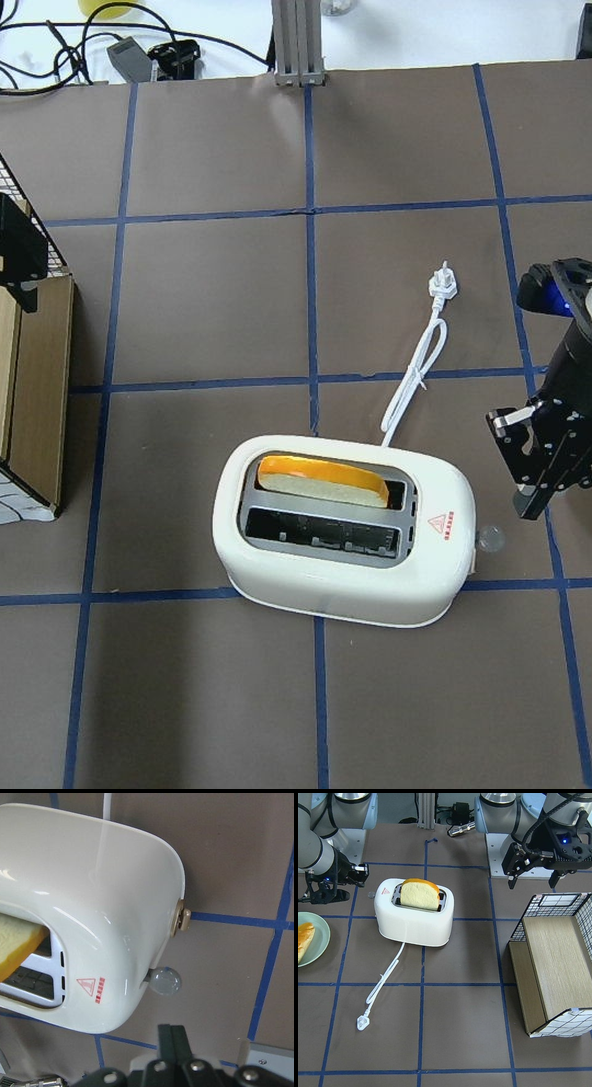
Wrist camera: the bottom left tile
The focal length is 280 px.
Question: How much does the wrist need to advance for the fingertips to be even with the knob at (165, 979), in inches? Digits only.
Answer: 1.6

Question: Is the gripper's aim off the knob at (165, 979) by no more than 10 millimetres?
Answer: no

